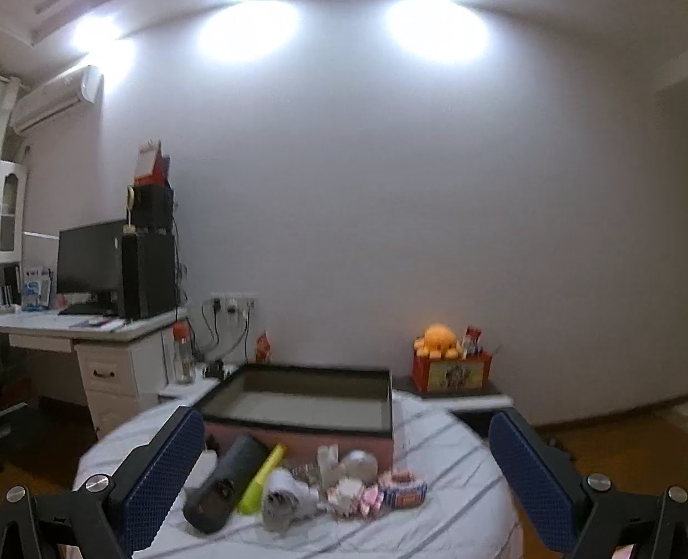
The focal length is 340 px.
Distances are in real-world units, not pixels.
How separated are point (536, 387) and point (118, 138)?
8.856 feet

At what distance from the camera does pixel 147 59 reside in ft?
4.884

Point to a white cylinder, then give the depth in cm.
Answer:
(279, 502), 26.8 cm

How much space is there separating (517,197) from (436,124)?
0.539 metres

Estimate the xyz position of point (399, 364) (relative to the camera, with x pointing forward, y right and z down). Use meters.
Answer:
(1.561, 0.263, 0.399)

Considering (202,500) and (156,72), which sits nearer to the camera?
(202,500)

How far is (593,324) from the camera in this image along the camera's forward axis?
1.543 meters

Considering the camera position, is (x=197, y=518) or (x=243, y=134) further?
(x=243, y=134)

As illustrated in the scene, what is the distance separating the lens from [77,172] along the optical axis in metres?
1.523

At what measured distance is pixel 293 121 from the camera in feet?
4.933

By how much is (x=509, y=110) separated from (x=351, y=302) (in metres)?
1.313

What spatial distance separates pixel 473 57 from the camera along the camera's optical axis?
147.6 centimetres

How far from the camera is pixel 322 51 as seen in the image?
148.3 cm

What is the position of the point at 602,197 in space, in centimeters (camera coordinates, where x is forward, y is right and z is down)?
(150.6, 146.8, -51.7)

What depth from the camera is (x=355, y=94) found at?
4.905 feet

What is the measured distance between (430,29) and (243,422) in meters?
2.000

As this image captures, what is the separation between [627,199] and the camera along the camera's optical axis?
150.1cm

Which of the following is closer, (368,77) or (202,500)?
(202,500)
